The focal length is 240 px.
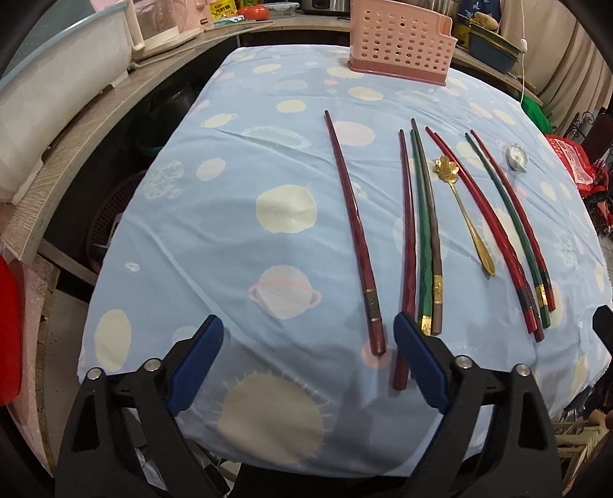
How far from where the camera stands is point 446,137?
0.217m

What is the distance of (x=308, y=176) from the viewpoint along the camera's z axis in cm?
18.7

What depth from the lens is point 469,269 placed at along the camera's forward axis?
145 millimetres

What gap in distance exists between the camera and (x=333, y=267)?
0.492 ft

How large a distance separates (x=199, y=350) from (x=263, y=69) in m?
0.424

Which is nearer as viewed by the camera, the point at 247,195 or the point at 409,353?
the point at 409,353

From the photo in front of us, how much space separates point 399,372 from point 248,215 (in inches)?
5.78

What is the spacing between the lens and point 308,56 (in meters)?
0.346

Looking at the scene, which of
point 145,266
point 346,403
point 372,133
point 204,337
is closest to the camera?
point 204,337

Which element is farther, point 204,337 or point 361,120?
point 361,120

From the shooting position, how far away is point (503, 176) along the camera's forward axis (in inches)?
7.34

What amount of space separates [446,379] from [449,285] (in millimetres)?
97

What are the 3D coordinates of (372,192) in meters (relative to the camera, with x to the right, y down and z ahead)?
(0.052, -0.044, 0.178)

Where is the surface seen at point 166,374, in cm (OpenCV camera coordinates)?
(-4.9, 4.4, 6.3)

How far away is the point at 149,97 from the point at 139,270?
565 millimetres

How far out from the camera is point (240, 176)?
190mm

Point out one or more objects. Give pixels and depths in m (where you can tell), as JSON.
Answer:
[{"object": "blue tablecloth", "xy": [230, 161], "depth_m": 0.200}, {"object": "pink perforated utensil holder", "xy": [400, 42]}, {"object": "gold spoon", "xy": [466, 215], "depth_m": 0.168}, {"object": "single dark red chopstick", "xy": [354, 234], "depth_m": 0.160}]

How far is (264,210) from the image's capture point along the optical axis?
0.172 metres
